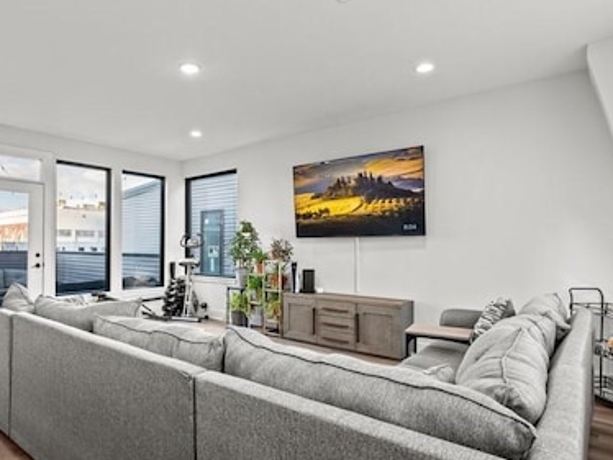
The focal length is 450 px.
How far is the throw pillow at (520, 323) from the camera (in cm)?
189.7
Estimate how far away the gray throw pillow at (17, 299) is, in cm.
291.2
